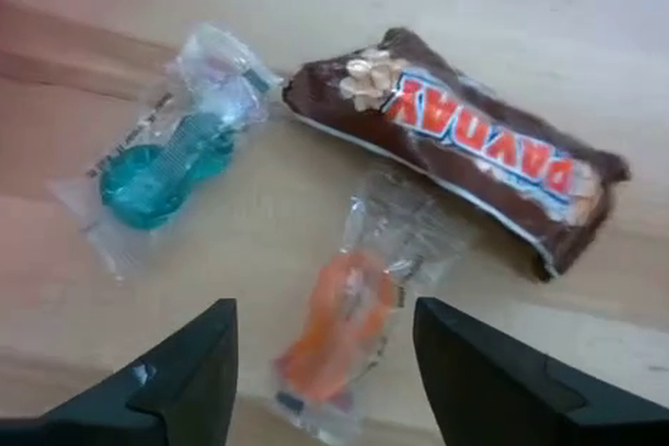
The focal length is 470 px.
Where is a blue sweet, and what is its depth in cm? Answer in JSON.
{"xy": [167, 169], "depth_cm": 13.8}
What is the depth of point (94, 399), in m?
0.06
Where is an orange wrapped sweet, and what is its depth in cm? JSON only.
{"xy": [349, 311], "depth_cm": 14.7}
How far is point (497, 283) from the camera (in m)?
0.15
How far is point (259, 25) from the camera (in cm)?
15.0
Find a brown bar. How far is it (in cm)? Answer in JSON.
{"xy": [455, 139], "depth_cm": 12.4}
